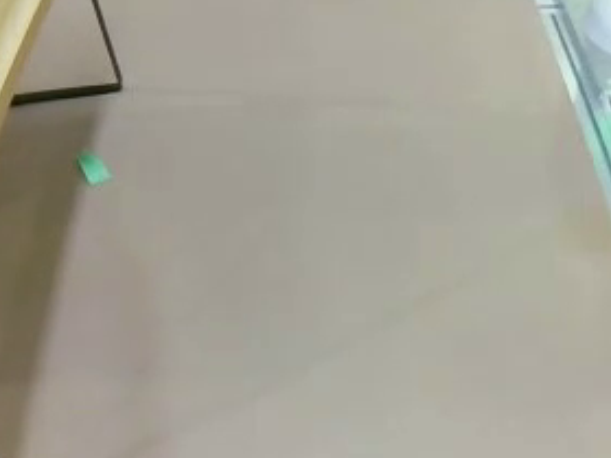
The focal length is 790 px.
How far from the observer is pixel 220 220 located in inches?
23.28

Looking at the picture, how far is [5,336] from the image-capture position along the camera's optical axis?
53.9 cm

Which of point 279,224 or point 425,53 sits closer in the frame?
point 279,224

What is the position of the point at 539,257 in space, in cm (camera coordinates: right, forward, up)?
(16.4, 54.0, -1.9)

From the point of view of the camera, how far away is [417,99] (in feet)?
2.17

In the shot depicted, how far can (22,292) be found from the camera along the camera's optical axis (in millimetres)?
564

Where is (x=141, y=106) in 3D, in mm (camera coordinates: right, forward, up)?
(-145, 692, 110)

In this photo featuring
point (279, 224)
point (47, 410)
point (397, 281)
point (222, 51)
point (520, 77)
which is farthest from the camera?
point (222, 51)

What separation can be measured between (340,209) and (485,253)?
111mm

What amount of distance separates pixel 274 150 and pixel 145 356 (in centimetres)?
20.6

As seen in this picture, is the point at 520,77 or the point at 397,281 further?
the point at 520,77

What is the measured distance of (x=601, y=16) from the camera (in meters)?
0.89

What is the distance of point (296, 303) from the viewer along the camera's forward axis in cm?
53.4

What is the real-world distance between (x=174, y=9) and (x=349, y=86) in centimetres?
23.1

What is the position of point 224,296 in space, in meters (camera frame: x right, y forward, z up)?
(-0.055, 0.543, -0.046)

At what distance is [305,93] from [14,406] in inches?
13.92

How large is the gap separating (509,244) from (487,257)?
20 mm

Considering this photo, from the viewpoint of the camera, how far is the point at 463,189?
588mm

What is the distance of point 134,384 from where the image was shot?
1.652 feet

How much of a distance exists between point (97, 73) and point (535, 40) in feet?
1.35

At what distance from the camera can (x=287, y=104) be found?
0.67m

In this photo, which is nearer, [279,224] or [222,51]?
[279,224]

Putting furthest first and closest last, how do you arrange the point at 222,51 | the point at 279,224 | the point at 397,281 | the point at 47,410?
the point at 222,51 → the point at 279,224 → the point at 397,281 → the point at 47,410
